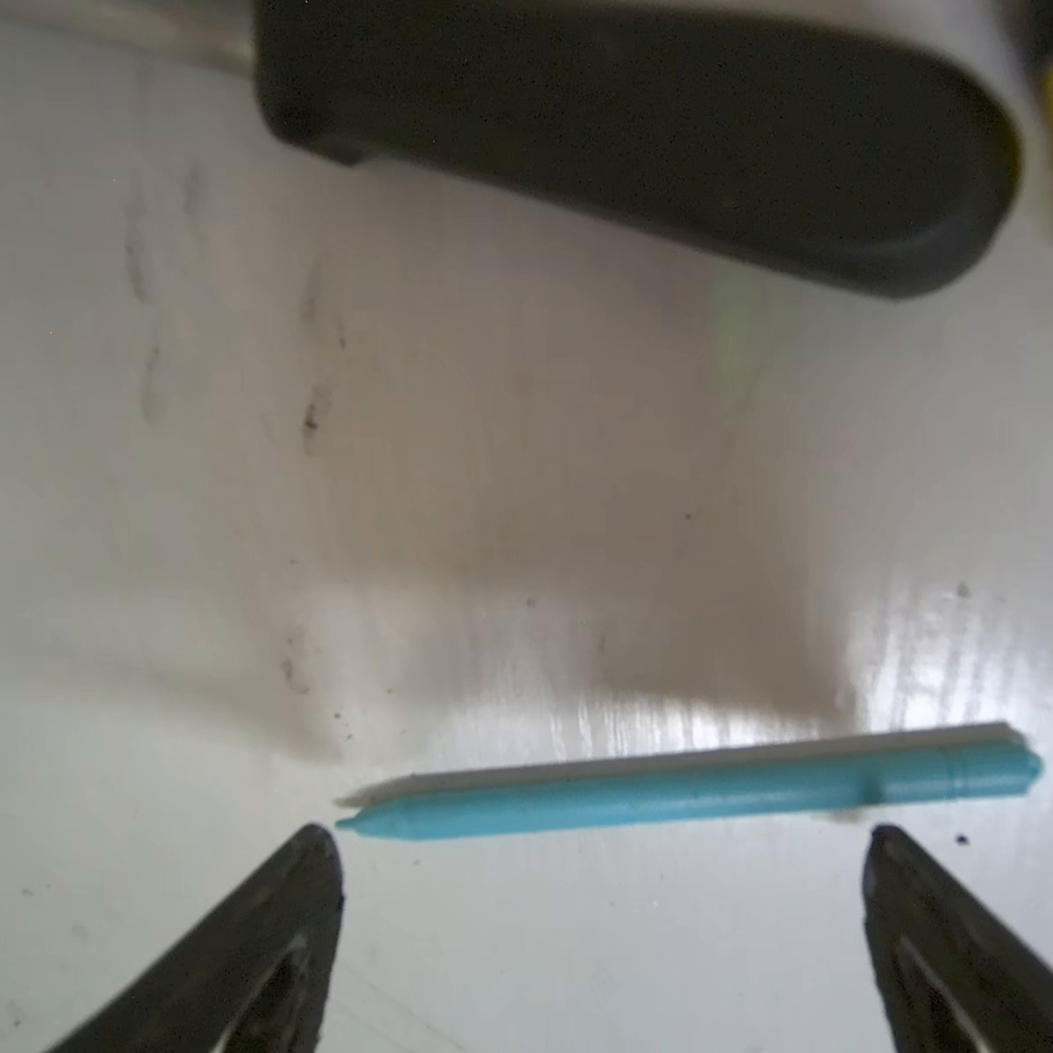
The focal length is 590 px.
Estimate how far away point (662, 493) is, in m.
0.087
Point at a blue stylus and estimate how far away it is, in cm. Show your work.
Location: (737, 780)
Edge pixels: (357, 813), (1040, 760)
Size in the image = sqrt((1040 - 357)**2 + (813 - 760)**2) = 685 px
True size ~ 11.9 cm
Depth = focal length * true size / size in the image = 590 * 11.9 / 685 = 10.2 cm
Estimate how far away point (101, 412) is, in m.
0.090
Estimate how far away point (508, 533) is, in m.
0.091
